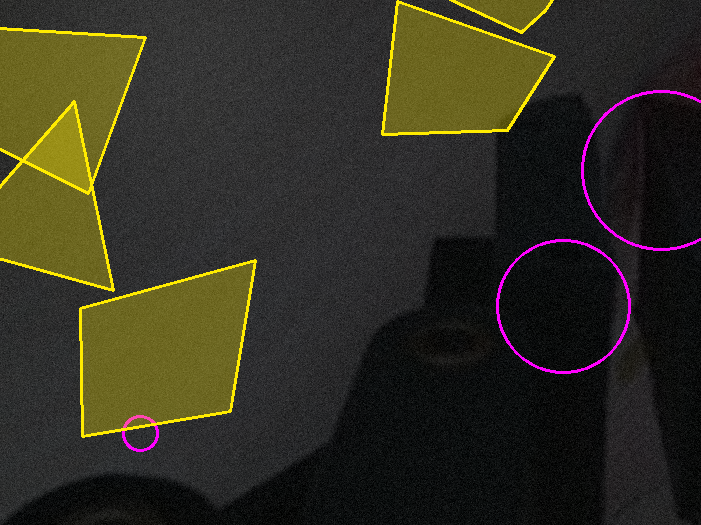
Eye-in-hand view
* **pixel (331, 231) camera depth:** 30 cm.
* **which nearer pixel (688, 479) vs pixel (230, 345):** Pixel (688, 479).
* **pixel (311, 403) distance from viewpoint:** 27 cm.
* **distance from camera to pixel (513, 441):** 7 cm.
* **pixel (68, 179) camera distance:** 31 cm.
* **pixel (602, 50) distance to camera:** 33 cm.
